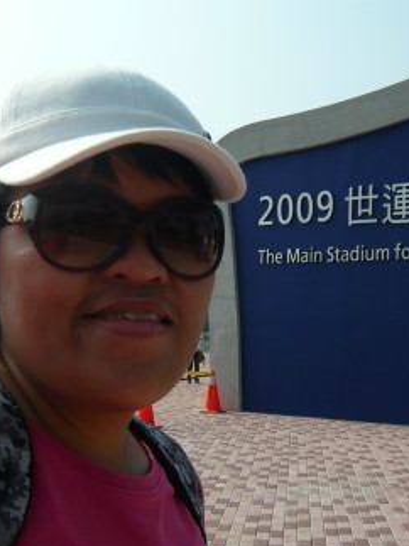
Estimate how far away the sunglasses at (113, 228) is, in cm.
53.5
